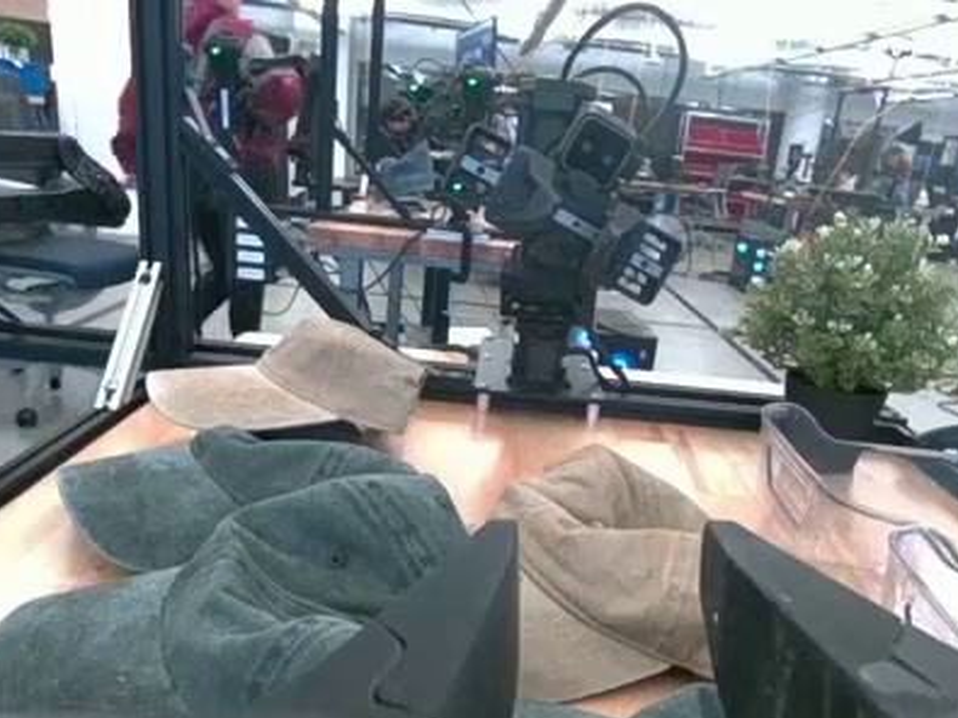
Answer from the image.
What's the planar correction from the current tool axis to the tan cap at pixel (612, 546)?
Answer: 1.4 inches right and 5.5 inches down.
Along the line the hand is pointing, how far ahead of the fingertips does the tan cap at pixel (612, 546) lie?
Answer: Approximately 10.5 inches.
